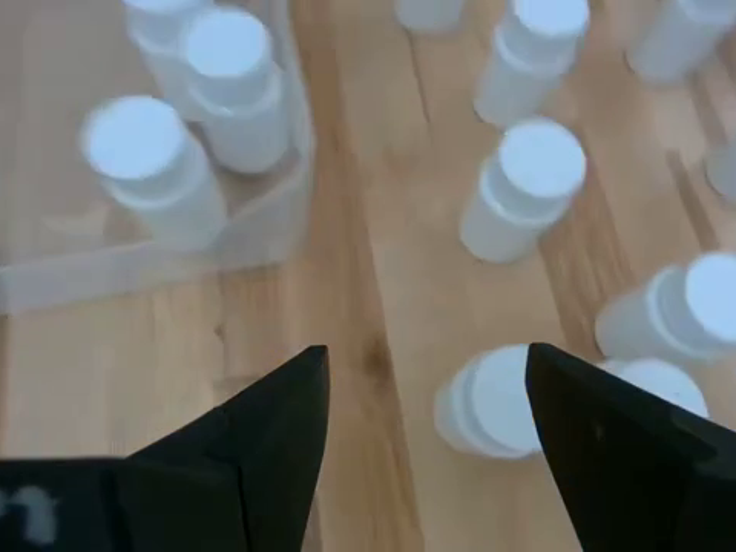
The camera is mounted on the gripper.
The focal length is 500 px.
(1) Please estimate how far the bottle at column 496, row 402 lies from the surface at column 423, row 500. Answer in a sentence.
Solution: The bottle at column 496, row 402 and the surface at column 423, row 500 are 8.0 cm apart.
(2) farther from camera: the surface at column 724, row 407 or the bottle at column 496, row 402? Answer in a sentence.
Solution: Of the two, the surface at column 724, row 407 and the bottle at column 496, row 402, the farther is the surface at column 724, row 407.
(3) Distance from camera to the surface at column 423, row 500: does it exceed 40 cm? Yes or no?
Solution: no
